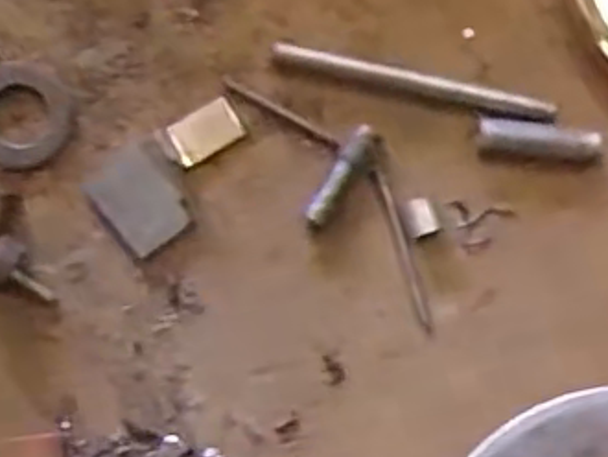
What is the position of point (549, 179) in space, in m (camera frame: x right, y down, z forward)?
(0.106, -0.021, 0.441)

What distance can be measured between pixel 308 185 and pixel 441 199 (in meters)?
0.06

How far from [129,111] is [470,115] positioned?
0.15 meters

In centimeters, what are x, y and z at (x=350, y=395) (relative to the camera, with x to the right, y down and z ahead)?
(2.0, 7.2, 44.5)

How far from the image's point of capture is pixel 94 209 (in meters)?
0.45

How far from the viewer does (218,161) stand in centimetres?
44.6

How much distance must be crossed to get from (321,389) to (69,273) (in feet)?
0.40

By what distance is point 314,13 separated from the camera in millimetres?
450

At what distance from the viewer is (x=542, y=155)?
1.426 ft

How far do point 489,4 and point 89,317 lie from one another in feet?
0.72

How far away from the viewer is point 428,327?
0.45m

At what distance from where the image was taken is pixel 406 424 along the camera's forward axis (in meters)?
0.44

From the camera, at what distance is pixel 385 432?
0.45m

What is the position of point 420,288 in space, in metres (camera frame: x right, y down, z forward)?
(0.051, 0.026, 0.445)

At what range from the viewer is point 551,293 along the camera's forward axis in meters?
0.45

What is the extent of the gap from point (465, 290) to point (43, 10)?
0.22 m

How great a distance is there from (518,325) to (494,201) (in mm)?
55

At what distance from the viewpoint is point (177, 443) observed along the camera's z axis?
44.3 centimetres
